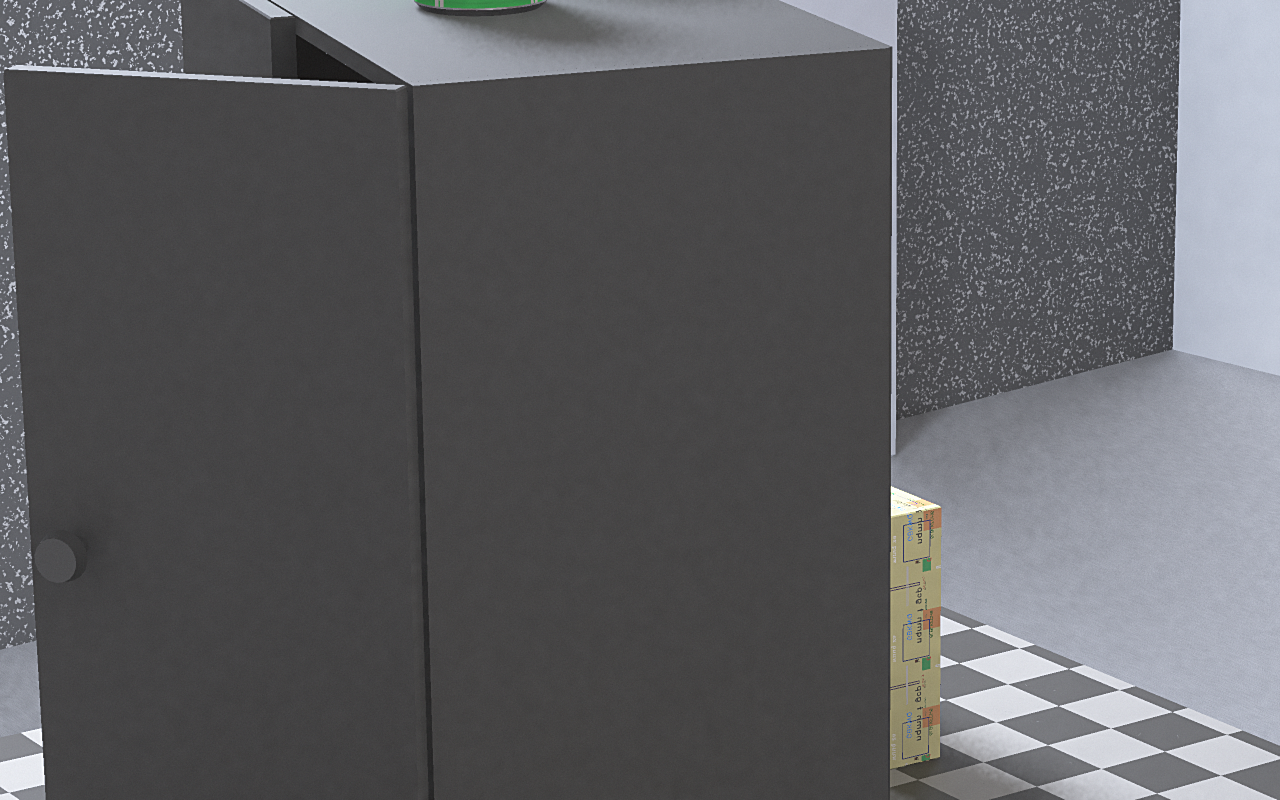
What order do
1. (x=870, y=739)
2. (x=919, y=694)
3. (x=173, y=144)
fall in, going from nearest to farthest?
(x=173, y=144) < (x=870, y=739) < (x=919, y=694)

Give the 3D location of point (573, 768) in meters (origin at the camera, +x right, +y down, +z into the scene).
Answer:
(-0.035, 0.193, 2.035)

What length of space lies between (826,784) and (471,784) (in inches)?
7.90

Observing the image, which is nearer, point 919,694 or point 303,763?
point 303,763

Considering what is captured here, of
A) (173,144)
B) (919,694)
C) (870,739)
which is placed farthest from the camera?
(919,694)

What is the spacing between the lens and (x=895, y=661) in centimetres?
238.0

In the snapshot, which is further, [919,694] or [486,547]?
[919,694]

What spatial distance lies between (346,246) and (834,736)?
38.7cm

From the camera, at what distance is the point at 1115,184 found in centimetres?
570.5

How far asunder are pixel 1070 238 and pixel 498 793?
12.252 ft

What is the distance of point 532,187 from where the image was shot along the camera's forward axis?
1.947 meters

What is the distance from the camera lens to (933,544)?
7.795 feet

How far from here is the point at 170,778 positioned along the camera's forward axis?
2.049 metres

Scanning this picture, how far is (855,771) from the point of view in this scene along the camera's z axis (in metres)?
2.092

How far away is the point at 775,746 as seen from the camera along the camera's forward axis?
207.2 centimetres

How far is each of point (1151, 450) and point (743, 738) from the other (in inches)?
131.42

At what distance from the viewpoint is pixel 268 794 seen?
6.667 feet

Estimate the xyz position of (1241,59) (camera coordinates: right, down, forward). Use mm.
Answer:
(873, -494, 5650)

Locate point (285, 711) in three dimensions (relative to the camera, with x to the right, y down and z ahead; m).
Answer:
(-0.184, 0.161, 2.016)

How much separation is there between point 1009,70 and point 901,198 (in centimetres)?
26.1

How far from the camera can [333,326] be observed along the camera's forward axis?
1949 mm

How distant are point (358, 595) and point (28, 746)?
1.793 feet

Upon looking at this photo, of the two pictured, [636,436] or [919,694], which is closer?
[636,436]
